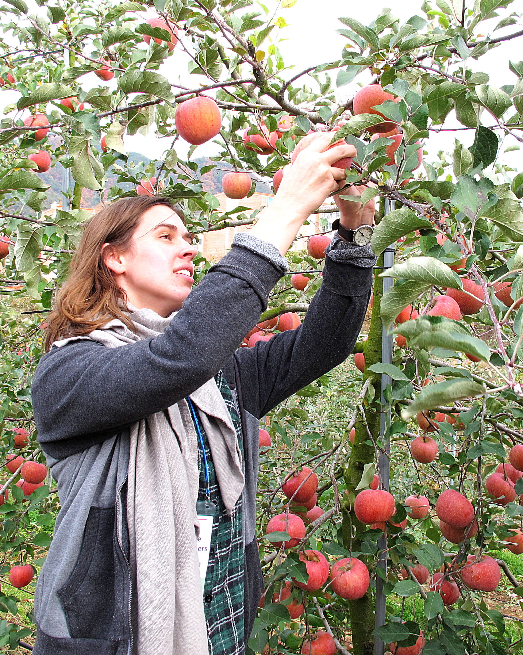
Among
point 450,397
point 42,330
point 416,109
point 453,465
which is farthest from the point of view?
point 42,330

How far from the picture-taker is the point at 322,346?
47.9 inches

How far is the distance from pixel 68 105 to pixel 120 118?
455 millimetres

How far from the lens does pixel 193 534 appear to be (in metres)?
0.95

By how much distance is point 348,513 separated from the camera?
169 cm

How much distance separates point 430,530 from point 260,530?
3.25 feet

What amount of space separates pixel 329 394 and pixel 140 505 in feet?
8.93

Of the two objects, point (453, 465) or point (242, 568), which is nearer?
point (242, 568)

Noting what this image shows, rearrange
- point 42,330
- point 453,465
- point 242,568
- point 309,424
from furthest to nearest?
point 309,424, point 42,330, point 453,465, point 242,568

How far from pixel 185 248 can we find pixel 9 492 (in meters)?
1.95

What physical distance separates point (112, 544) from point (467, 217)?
2.56 feet

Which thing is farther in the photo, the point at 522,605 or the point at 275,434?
the point at 275,434

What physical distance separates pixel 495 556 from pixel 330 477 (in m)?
1.93

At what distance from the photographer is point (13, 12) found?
65.7 inches

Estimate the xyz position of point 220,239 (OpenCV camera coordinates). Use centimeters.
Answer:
(-161, -350, 2120)

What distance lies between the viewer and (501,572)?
2611mm

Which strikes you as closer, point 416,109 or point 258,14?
point 416,109

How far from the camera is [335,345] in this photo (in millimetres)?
1221

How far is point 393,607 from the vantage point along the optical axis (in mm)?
3113

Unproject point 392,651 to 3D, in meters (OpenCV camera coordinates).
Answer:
(0.42, 1.05, 1.73)

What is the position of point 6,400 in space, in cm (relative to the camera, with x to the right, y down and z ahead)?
(-102, 29, 215)

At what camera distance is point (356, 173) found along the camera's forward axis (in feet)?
2.81

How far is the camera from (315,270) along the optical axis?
194 cm
